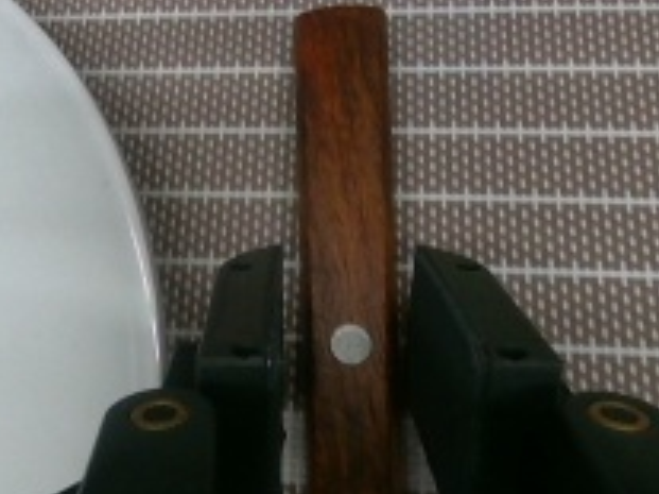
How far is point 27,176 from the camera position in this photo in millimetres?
116

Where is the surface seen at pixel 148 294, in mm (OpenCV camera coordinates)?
(-27, 7, 99)

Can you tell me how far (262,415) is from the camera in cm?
7.3

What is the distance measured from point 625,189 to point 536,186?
0.014 m

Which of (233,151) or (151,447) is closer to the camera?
(151,447)

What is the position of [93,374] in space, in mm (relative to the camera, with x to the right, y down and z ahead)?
(-37, 20, 106)

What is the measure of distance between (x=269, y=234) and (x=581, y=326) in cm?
5.3

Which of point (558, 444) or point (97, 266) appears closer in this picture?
point (558, 444)

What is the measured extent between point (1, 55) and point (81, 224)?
35mm

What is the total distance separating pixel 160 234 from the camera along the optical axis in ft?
0.401

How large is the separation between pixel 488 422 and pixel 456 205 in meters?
0.054

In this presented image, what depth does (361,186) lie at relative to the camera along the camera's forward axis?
112 millimetres

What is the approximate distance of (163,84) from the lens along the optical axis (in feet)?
0.431

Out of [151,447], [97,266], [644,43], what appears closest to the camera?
[151,447]

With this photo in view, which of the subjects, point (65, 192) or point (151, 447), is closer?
point (151, 447)

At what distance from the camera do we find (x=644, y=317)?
0.373 feet

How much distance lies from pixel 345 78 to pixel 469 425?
6.5cm

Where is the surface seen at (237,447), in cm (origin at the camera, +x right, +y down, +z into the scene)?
(-1.0, 2.2, 7.3)

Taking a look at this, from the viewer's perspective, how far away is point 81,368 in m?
0.107

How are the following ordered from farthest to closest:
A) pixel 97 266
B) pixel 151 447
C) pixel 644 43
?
pixel 644 43 → pixel 97 266 → pixel 151 447

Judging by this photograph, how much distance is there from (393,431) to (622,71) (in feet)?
0.260

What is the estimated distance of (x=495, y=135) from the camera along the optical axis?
125 millimetres

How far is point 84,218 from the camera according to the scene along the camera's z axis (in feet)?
0.358
